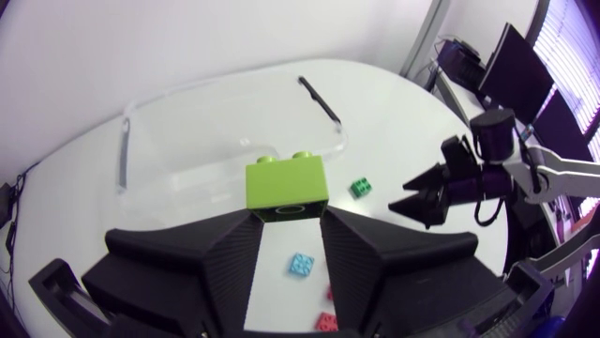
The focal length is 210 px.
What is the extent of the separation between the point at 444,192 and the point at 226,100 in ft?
1.192

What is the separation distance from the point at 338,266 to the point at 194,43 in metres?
0.587

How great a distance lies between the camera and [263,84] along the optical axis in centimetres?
33.9

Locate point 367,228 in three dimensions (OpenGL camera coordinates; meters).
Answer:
(0.024, -0.024, -0.062)

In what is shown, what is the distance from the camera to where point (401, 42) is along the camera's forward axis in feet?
3.229

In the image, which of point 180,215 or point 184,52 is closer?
point 180,215

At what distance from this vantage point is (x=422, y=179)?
0.320 m

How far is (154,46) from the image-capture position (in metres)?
0.402

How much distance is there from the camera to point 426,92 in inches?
29.79

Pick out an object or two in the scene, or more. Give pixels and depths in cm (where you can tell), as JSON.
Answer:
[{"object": "lime-green duplo brick", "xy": [285, 184], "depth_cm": 9.2}, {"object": "clear plastic container", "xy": [234, 122]}]

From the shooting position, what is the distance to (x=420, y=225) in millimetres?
379

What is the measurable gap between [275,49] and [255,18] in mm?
141

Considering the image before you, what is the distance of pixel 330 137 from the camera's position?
0.281 metres

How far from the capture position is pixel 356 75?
714 mm

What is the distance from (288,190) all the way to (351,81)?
0.677 meters

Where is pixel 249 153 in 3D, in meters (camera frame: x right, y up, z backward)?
(-0.086, -0.001, -0.438)

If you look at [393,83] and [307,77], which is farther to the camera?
[393,83]

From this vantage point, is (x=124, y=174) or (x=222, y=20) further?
(x=222, y=20)
